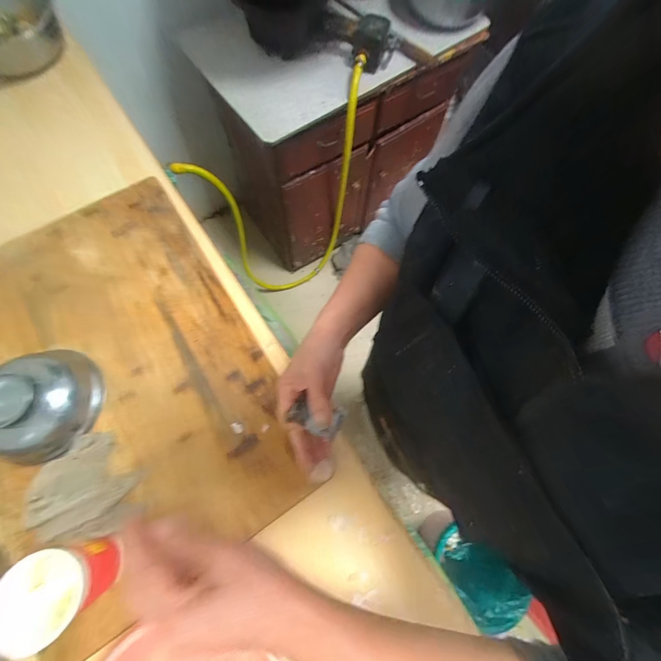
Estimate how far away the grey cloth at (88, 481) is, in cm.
35.8
